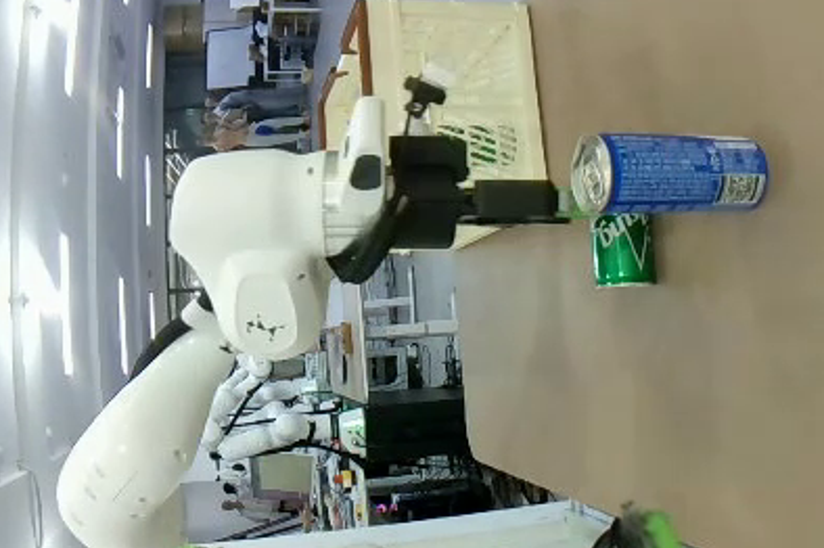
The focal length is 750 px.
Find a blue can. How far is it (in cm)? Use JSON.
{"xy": [672, 170], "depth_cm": 46.2}
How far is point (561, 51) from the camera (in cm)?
76.9
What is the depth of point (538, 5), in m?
0.810
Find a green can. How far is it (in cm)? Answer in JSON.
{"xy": [620, 252], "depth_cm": 62.5}
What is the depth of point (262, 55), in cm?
531.7
